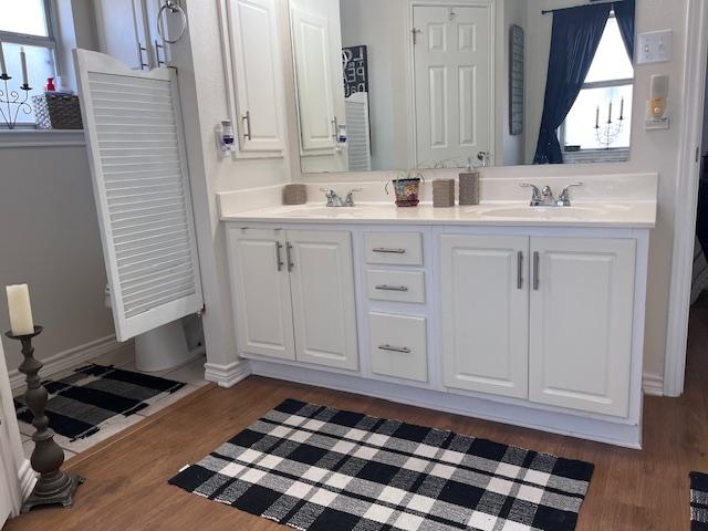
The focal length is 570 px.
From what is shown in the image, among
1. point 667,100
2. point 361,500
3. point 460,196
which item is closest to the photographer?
point 361,500

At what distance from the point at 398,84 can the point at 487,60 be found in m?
0.43

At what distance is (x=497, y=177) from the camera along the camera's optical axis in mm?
2508

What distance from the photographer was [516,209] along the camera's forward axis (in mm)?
2326

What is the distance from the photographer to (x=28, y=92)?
9.68 feet

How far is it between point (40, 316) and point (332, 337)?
1.54 metres

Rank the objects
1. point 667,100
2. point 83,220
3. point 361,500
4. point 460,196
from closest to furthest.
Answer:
1. point 361,500
2. point 667,100
3. point 460,196
4. point 83,220

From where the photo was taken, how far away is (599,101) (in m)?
2.29

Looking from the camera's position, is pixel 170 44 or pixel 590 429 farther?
pixel 170 44

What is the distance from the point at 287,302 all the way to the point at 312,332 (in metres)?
0.18

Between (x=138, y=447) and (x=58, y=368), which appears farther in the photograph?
(x=58, y=368)

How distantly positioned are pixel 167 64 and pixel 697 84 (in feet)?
6.85

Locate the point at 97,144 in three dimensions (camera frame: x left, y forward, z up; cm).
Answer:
(95, 211, 45)

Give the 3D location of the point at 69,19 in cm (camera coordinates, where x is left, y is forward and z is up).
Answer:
(149, 298, 128)

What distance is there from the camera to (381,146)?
9.11 feet

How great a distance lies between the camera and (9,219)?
2.71 metres

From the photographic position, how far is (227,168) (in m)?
2.62

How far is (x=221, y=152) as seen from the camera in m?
2.58

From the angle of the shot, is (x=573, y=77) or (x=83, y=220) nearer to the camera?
(x=573, y=77)

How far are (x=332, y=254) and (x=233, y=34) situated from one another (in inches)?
43.2

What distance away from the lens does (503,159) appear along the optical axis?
2.49 metres

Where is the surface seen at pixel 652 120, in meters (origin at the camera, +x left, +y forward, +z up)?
(-1.12, 2.15, 0.55)

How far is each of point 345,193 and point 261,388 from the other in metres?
1.04
